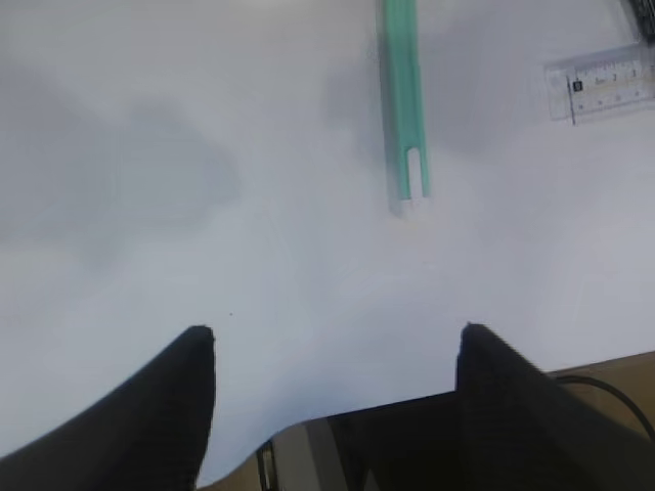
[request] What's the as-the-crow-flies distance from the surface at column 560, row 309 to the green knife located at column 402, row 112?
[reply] 13.9 cm
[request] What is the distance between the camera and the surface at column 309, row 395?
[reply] 26.8 cm
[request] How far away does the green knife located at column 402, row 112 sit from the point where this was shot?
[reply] 24.9 cm
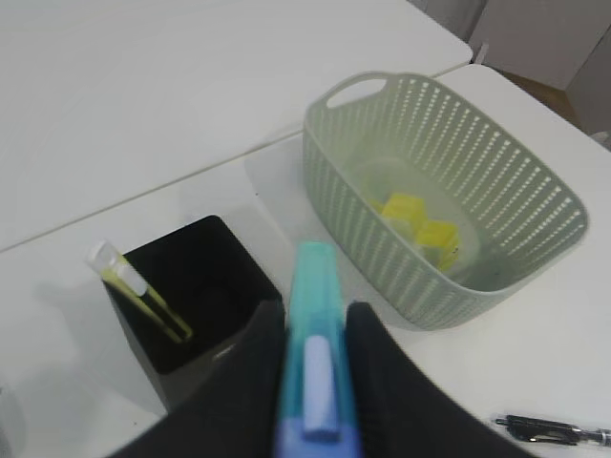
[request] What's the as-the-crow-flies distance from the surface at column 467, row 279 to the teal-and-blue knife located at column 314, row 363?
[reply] 34.9 cm
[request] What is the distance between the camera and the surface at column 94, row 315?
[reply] 34.6 cm
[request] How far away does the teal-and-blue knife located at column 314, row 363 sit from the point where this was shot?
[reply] 9.0 cm
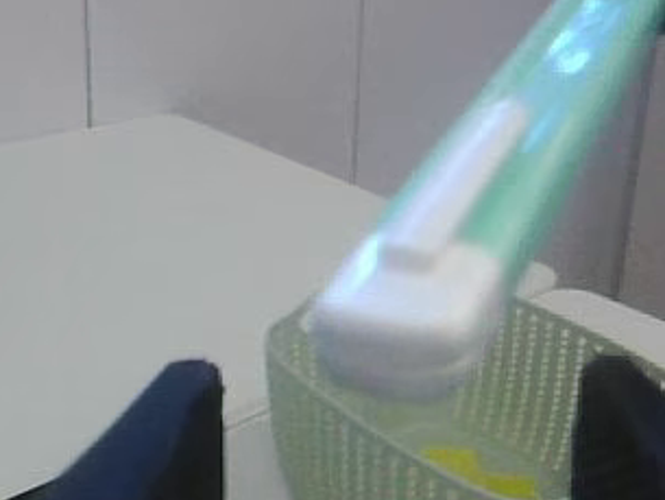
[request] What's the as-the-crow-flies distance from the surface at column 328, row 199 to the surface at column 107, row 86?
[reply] 32.1 cm
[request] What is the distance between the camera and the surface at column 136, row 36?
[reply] 120.3 cm
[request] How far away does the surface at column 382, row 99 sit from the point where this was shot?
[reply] 149.1 cm
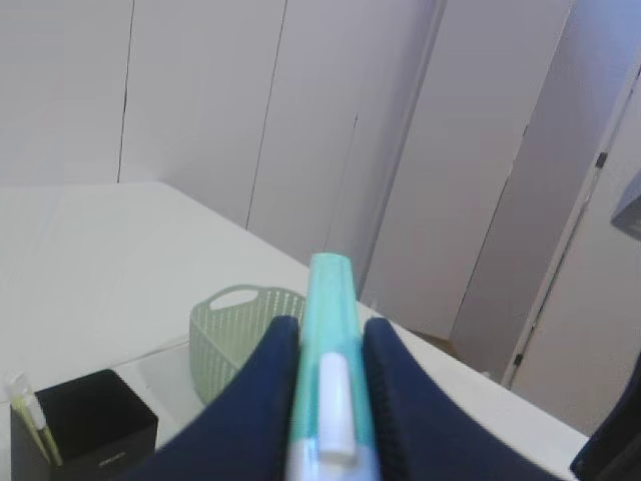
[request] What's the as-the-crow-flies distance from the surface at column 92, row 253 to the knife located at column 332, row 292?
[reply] 75.8 cm
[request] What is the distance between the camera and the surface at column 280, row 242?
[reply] 156.8 cm
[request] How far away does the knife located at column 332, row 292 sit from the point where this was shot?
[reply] 12.7 cm
